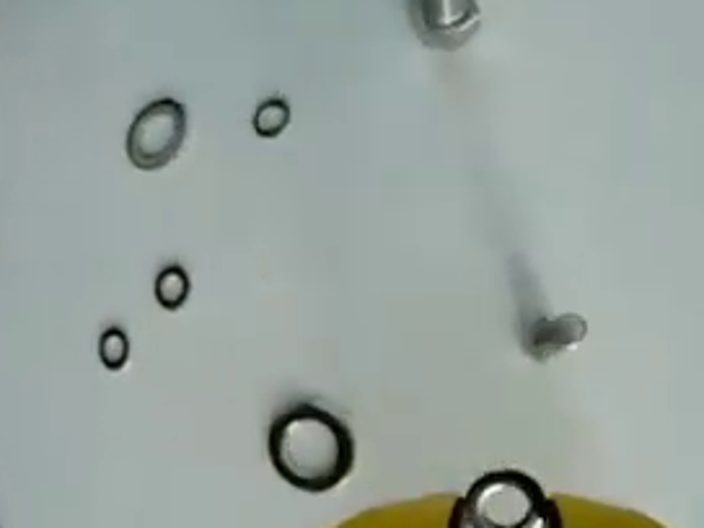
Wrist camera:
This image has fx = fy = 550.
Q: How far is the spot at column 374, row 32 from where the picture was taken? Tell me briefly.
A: 24 centimetres from the camera.
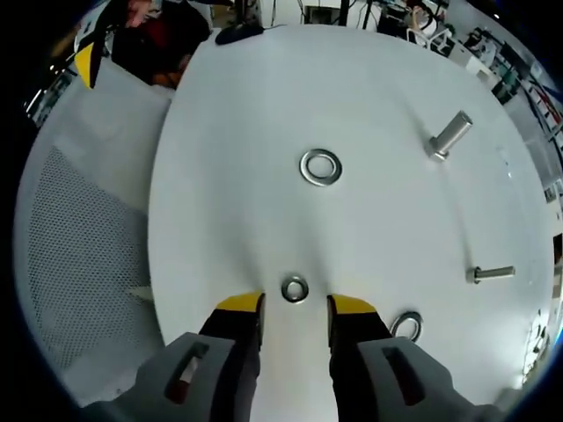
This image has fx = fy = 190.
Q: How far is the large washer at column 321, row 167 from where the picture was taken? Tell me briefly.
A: 15 centimetres from the camera.
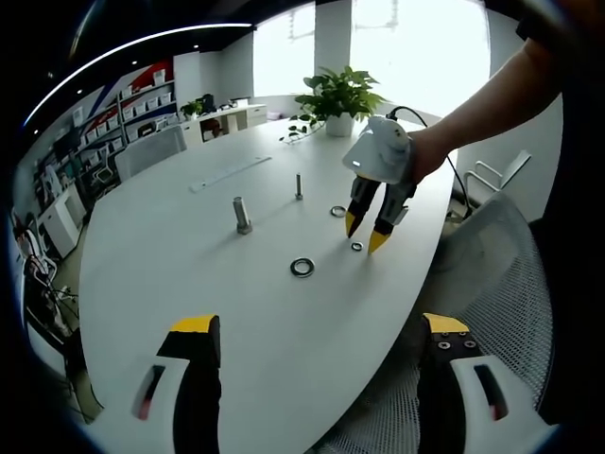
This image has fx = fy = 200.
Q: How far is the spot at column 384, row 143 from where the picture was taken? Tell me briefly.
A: 18 centimetres from the camera.
